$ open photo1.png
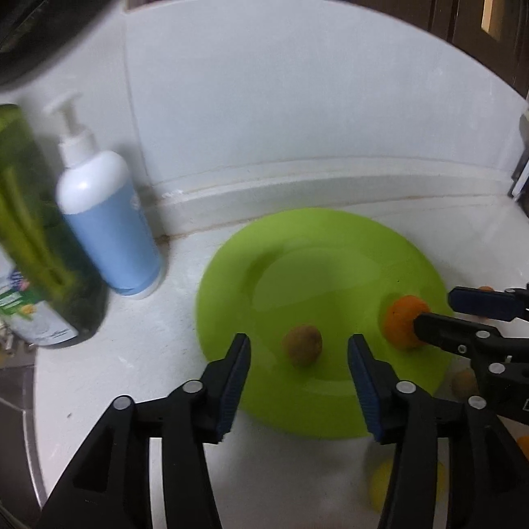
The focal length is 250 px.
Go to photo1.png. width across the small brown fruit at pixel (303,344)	3 cm
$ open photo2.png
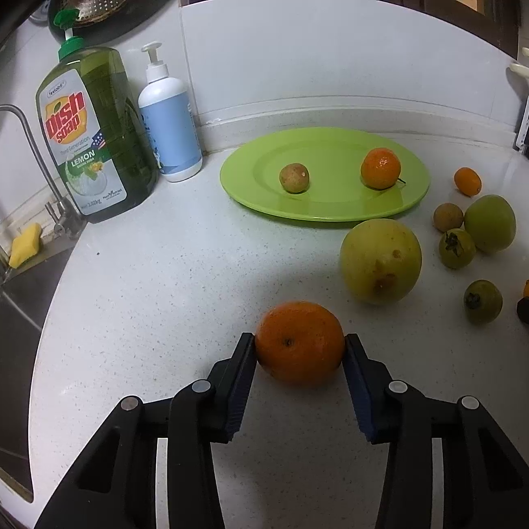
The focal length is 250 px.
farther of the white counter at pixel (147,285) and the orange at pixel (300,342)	The white counter
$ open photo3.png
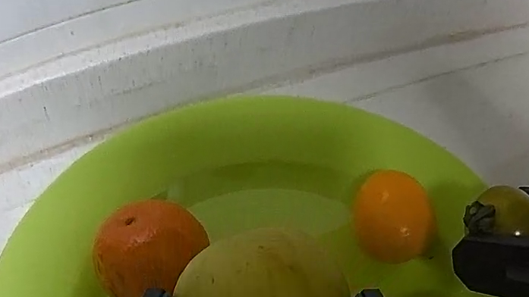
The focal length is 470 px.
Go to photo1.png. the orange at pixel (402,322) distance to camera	17 cm
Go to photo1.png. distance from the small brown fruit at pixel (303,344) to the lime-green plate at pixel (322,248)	11 cm
